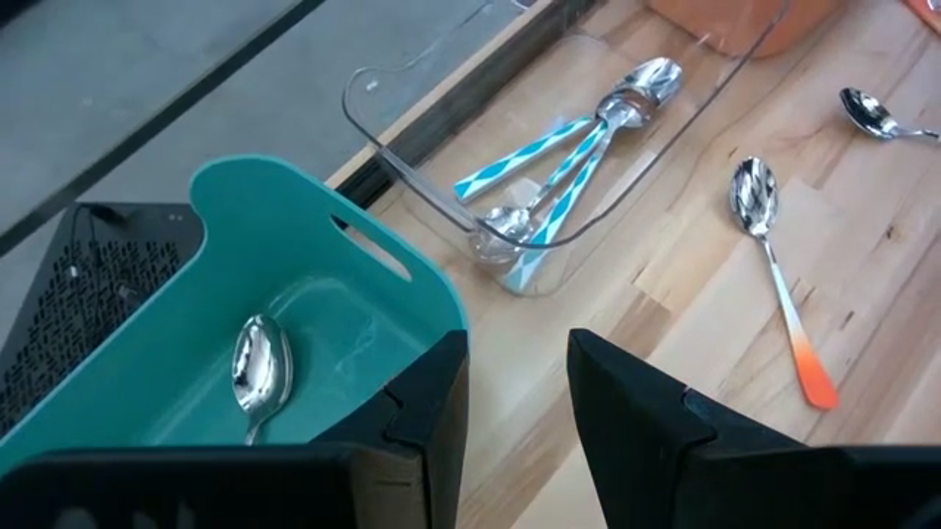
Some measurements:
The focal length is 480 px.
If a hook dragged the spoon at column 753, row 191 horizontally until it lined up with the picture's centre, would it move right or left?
left

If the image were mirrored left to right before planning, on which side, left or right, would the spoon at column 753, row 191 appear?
left

